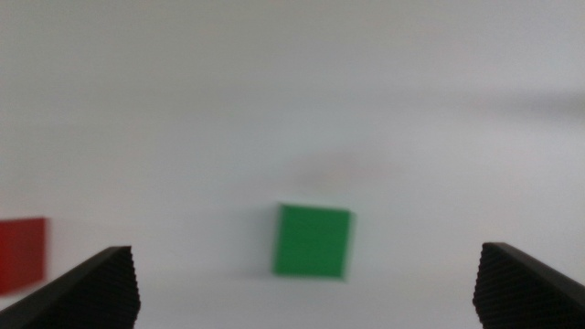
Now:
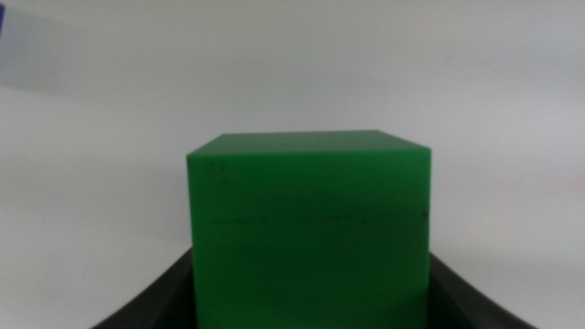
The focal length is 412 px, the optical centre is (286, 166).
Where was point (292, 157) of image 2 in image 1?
moved
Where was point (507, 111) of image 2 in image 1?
[193, 143]
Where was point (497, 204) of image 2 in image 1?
[193, 219]
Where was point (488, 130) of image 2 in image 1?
[179, 160]
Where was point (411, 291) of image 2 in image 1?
on the gripper
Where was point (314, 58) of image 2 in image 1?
[25, 119]
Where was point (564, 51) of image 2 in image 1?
[233, 91]
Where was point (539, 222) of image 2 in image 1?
[228, 228]
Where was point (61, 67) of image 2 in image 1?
out of view
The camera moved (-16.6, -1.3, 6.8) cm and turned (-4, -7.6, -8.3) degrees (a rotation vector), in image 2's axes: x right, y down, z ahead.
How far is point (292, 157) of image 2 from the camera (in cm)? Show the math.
Same point in image 1: it moved, so can't triangulate
Depth ~ 8.8 cm
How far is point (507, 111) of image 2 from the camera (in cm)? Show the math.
Same point in image 1: (193, 143)
Lens distortion: small
Without the rotation = (193, 143) rotated by (4, 7.6, 8.3) degrees = (255, 106)
Disparity in x = 255 - 507 = -252 px
Pixels from centre = 255 - 286 = -31 px
Depth = (focal length * move right - pixels from centre * move ahead) / disparity = (412 * (-16.6) - (-31) * 6.8) / (-252) = (-6839.2 - (-210.8)) / (-252) = -6628.4 / (-252) = 26.3 cm
